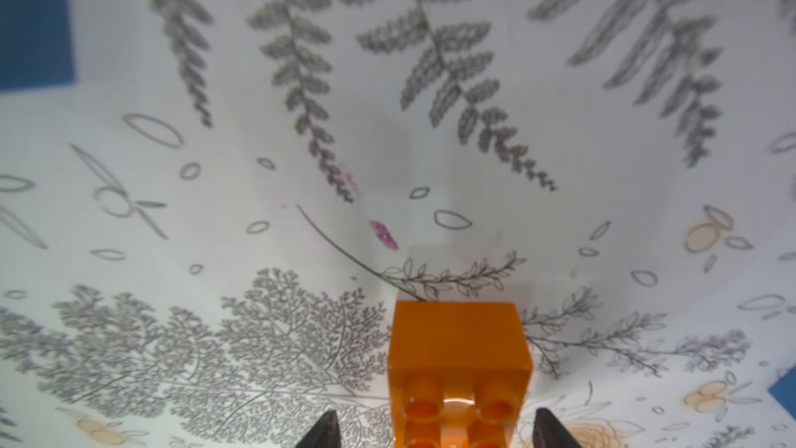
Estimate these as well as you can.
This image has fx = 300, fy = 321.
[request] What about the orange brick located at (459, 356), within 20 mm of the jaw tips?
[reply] no
